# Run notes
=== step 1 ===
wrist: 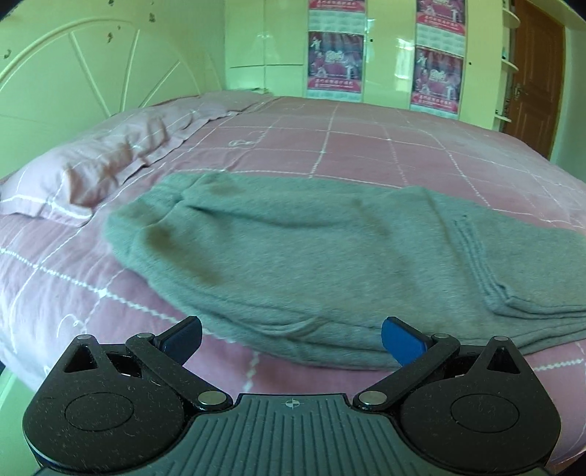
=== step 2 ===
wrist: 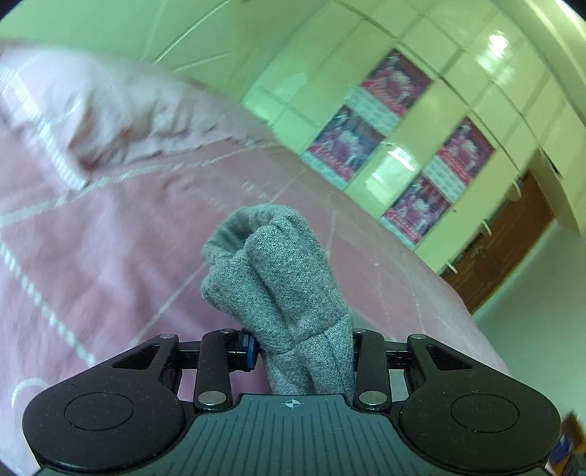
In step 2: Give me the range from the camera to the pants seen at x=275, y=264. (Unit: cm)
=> 10.5 centimeters
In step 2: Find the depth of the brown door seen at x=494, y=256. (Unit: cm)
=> 236.3 centimeters
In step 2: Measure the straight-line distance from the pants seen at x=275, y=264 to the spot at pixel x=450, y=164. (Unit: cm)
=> 211.0 centimeters
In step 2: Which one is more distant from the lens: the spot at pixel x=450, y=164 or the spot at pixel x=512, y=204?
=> The spot at pixel x=512, y=204
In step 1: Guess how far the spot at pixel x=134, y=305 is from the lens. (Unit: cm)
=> 18.3 centimeters
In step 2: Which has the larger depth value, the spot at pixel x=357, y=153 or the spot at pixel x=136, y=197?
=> The spot at pixel x=357, y=153
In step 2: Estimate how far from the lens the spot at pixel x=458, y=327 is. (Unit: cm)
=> 75.1 centimeters
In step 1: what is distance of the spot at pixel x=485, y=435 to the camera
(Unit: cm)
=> 4.0 centimeters
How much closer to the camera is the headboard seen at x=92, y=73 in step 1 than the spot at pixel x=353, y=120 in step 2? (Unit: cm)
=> 112.2 centimeters
